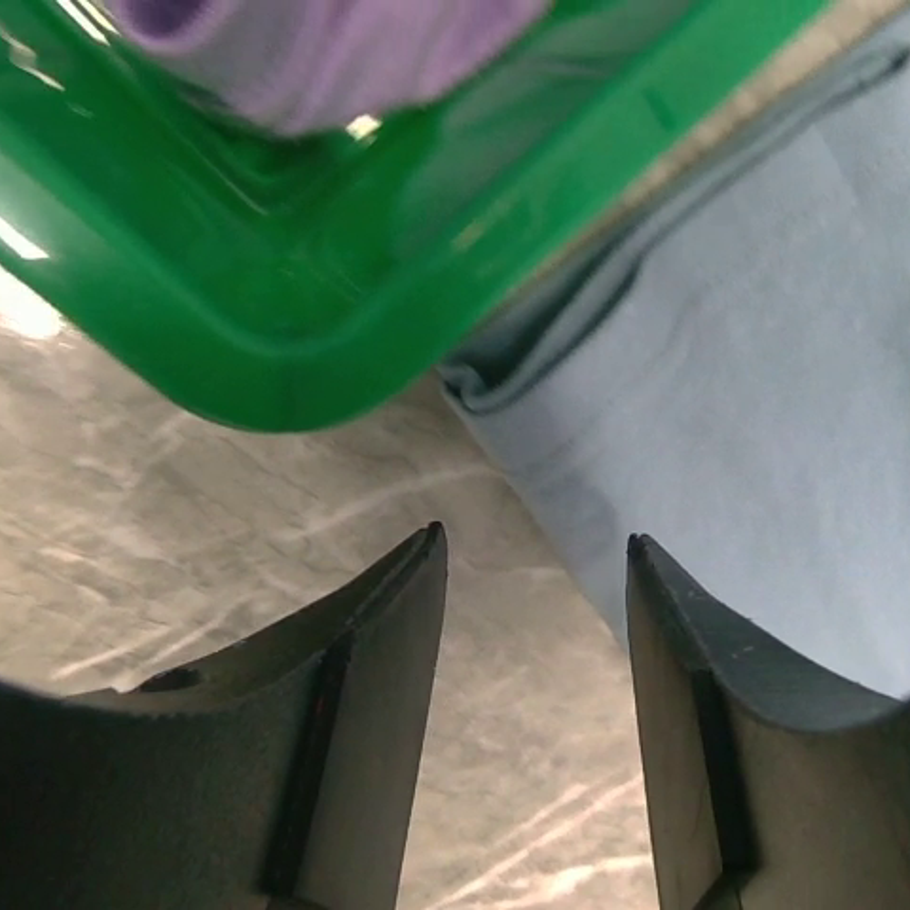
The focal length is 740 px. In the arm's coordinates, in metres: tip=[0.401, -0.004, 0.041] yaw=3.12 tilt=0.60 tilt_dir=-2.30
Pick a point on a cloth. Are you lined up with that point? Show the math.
Cloth: at (867, 378)
Spot straight below the gripper: (489, 486)
Error right in the picture ~ 0.108 m
Error up in the picture ~ 0.014 m
Picture right, in the arm's axes = (cos(yaw), sin(yaw)) = (cos(3.12), sin(3.12)) = (-1.000, 0.022)
Picture up, in the arm's axes = (-sin(yaw), cos(yaw)) = (-0.022, -1.000)
Move = error right * picture right + error up * picture up = 0.108 * (-1.000, 0.022) + 0.014 * (-0.022, -1.000) = (-0.108, -0.012) m
New position = tip + move = (0.401, -0.004) + (-0.108, -0.012) = (0.293, -0.016) m
Distance to move = sqrt((-0.108)**2 + (-0.012)**2) = 0.109 m
Lined up (within 0.02 m)? 0.109 >= 0.02, so no
